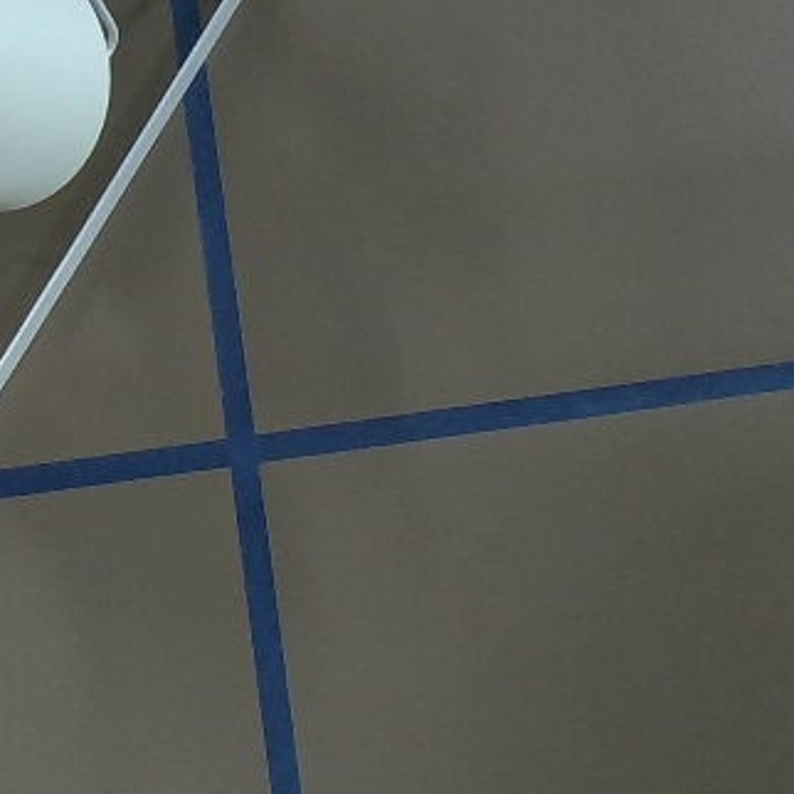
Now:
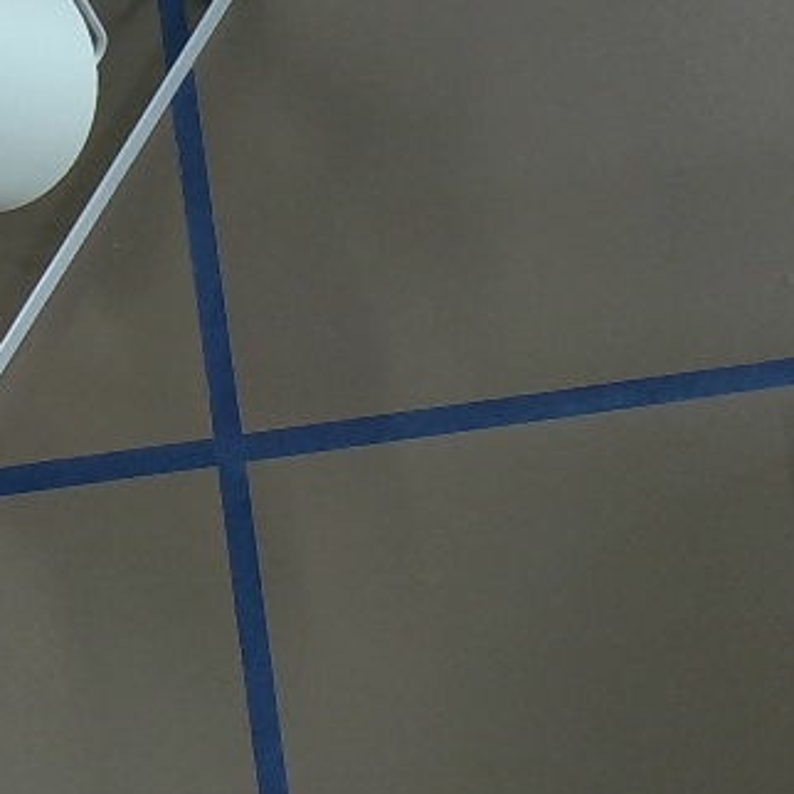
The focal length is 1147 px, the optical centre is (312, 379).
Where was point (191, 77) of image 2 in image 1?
[203, 73]
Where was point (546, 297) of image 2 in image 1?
[563, 296]
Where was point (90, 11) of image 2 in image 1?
[101, 5]
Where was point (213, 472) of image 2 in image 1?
[226, 473]
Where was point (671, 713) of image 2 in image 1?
[690, 719]
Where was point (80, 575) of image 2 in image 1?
[91, 577]
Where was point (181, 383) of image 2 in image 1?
[193, 383]
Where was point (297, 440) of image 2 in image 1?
[310, 440]
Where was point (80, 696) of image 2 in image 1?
[91, 699]
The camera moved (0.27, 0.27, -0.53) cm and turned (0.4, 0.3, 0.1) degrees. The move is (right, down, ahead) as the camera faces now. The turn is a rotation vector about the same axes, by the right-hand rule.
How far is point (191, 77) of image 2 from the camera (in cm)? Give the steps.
Same point in image 1: (203, 73)
Lens distortion: small
Without the rotation = (203, 73) rotated by (-0.4, -0.3, -0.1) degrees = (197, 82)
Shift in x = 197 - 191 = 6 px, too small to triangulate
Depth ≈ 42.3 cm
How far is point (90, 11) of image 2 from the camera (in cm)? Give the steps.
Same point in image 1: (101, 5)
Lens distortion: small
Without the rotation = (101, 5) rotated by (-0.4, -0.3, -0.1) degrees = (95, 14)
Shift in x = 95 - 90 = 5 px, too small to triangulate
Depth ≈ 40.7 cm
